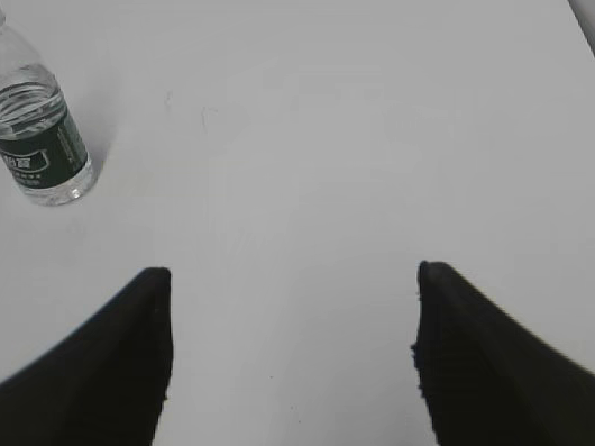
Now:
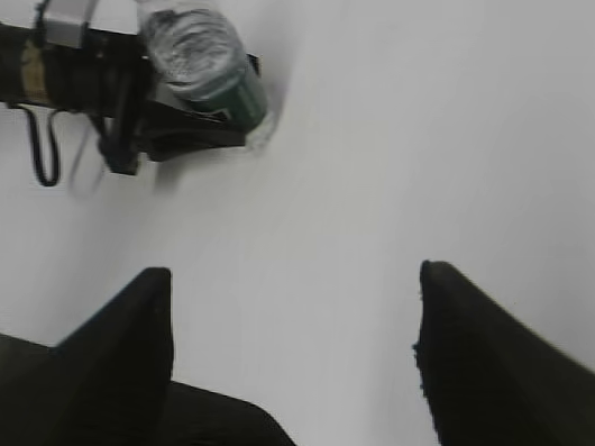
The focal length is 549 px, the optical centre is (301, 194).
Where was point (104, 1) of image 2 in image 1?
out of view
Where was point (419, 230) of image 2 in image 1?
[232, 259]
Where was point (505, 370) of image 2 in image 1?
on the gripper
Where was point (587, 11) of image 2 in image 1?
[354, 98]
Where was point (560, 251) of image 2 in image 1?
[351, 263]
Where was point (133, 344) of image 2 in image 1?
on the gripper
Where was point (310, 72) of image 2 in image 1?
[130, 141]
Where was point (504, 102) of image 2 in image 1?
[298, 159]
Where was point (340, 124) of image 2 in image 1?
[159, 180]
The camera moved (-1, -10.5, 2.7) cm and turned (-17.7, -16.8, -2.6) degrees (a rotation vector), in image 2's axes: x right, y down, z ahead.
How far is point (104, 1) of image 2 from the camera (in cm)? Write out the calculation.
Match in image 1: out of view, so can't triangulate
Depth ~ 54.1 cm
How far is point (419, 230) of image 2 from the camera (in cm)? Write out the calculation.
Match in image 1: (232, 259)
Lens distortion: small
Without the rotation = (232, 259) rotated by (17.7, 16.8, 2.6) degrees = (397, 87)
Parallax in y = 87 - 230 = -143 px
Pixels from centre = 87 - 194 = -107 px
Depth = (focal length * move down - pixels from centre * move ahead) / parallax = (549 * (-10.5) - (-107) * 2.7) / (-143) = (-5764.5 - (-288.9)) / (-143) = -5475.6 / (-143) = 38.3 cm
